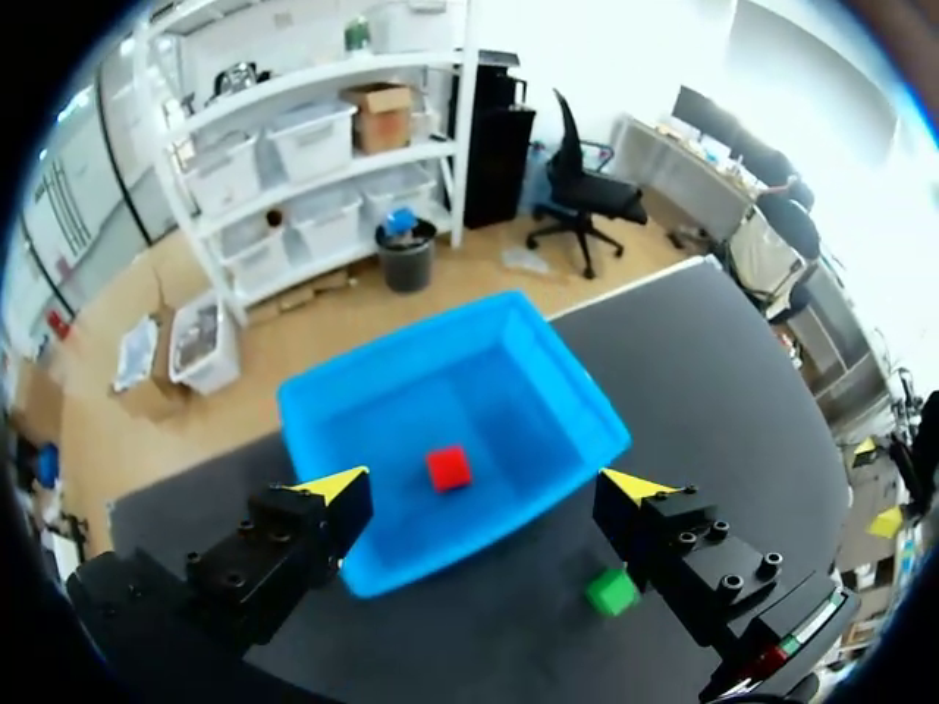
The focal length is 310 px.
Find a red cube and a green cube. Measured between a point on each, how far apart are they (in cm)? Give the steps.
Red cube: pixel (451, 467), depth: about 22.9 cm
Green cube: pixel (612, 591), depth: about 18.5 cm
Difference in the image plane: about 17.0 cm
Depth difference = 22.9 - 18.5 = 4.4 cm
Straight-line distance = sqrt(difference in the image plane^2 + depth difference^2) = sqrt(17.0^2 + 4.4^2) = 17.6 cm
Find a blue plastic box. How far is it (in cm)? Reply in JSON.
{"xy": [484, 354], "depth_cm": 31.9}
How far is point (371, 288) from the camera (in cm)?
130.4
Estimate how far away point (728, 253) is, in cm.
128.4
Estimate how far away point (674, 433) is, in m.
0.298
